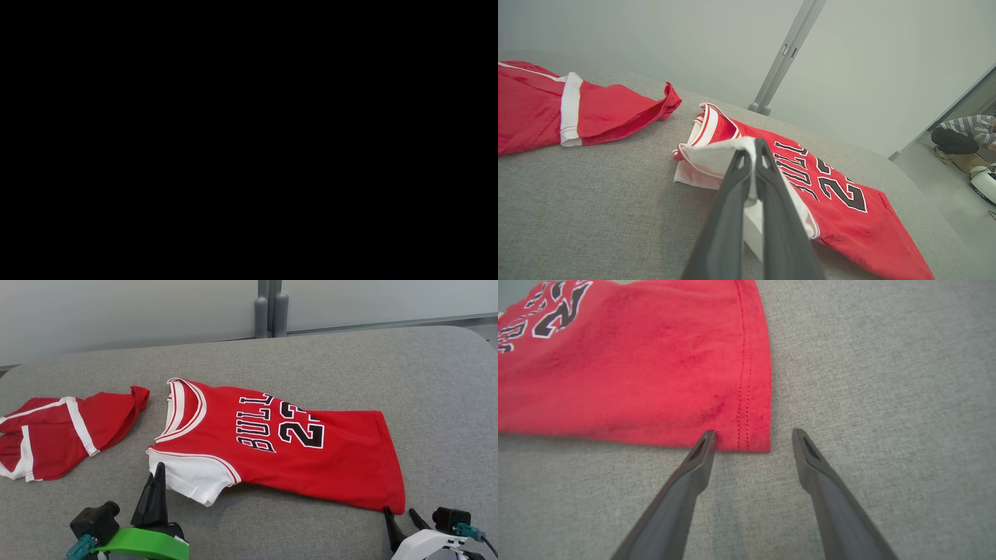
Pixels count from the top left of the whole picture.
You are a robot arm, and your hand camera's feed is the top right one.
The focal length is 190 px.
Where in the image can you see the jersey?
(840, 202)

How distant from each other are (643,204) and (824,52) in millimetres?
679

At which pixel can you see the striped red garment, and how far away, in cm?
(607, 113), 23.3 cm

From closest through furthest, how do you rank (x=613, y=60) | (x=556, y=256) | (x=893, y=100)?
(x=556, y=256) < (x=613, y=60) < (x=893, y=100)

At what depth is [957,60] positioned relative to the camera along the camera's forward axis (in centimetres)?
72.5

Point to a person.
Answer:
[965,134]

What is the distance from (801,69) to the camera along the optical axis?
2.207 feet

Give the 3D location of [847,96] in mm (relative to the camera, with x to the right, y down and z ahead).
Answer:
(415, -155, 780)

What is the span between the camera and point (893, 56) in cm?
68.4

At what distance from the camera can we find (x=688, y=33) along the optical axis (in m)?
0.548

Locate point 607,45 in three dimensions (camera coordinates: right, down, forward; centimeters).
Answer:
(-41.1, -25.8, 54.1)

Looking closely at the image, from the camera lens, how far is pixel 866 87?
29.92 inches

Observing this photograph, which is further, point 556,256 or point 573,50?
point 573,50

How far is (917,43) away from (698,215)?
90.9 centimetres

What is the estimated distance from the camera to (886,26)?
61.1 cm

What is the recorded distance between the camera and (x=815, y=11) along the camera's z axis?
1.786 ft

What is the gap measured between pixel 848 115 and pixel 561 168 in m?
0.932

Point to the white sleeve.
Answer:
[708, 159]

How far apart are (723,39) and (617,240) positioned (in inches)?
21.93

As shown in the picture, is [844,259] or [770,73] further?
[770,73]

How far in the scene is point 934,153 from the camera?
2.194 meters
